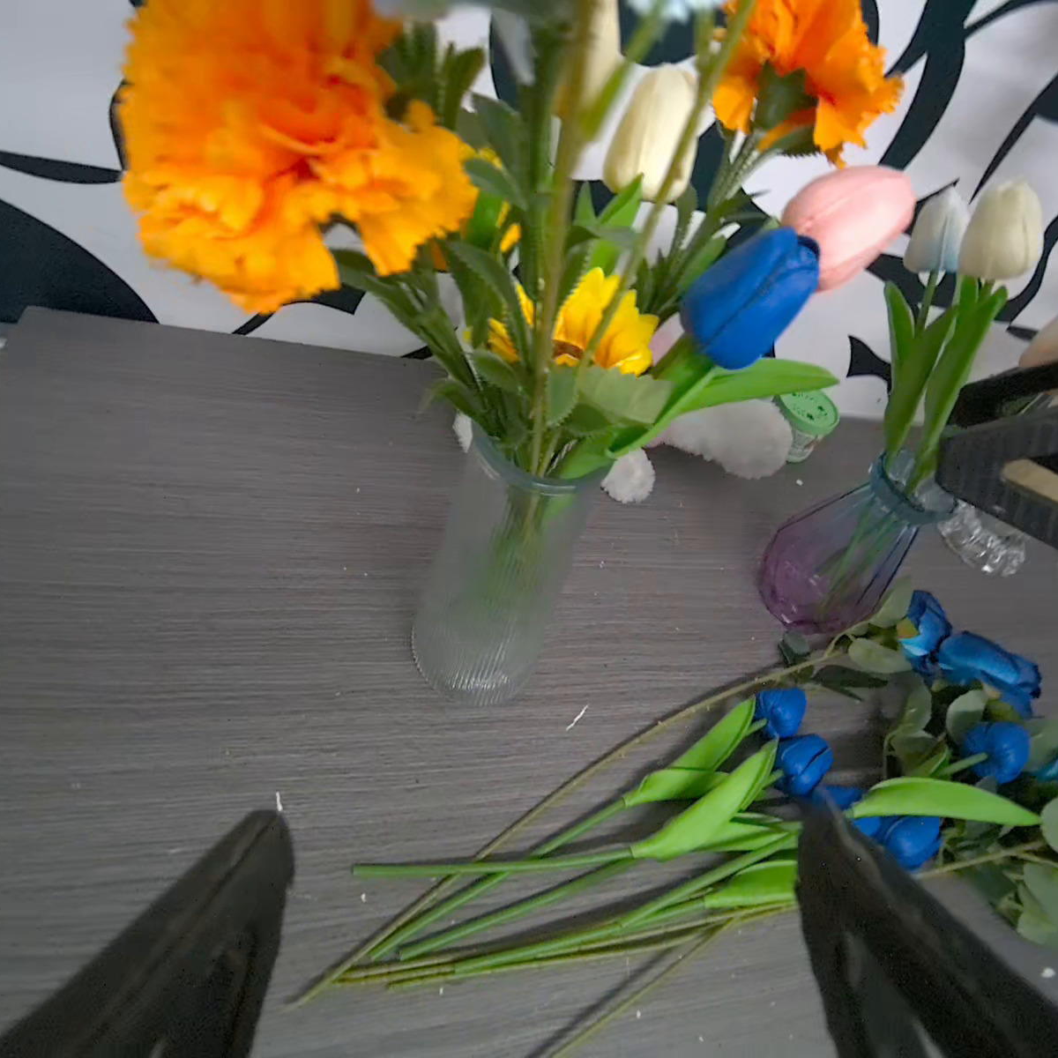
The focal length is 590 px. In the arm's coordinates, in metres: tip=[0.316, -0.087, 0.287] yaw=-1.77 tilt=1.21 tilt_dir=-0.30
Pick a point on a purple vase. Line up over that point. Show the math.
Purple vase: pixel (835, 567)
Where the gripper would land: (398, 997)
Offset right in the image ≈ 0.279 m
Offset up in the image ≈ 0.236 m
Image right, in the arm's axes = (cos(yaw), sin(yaw)) = (cos(-1.77), sin(-1.77)) = (-0.198, -0.980)
Image up, in the arm's axes = (-sin(yaw), cos(yaw)) = (0.980, -0.198)
Move = offset right * image right + offset up * image up = 0.279 * (-0.198, -0.980) + 0.236 * (0.980, -0.198) = (0.176, -0.320) m
Goal = tip + move = (0.316, -0.087) + (0.176, -0.320) = (0.492, -0.407) m
Distance to move = sqrt(0.176^2 + (-0.320)^2) = 0.365 m
Lined up to begin with (within 0.02 m)? 0.365 >= 0.02, so no
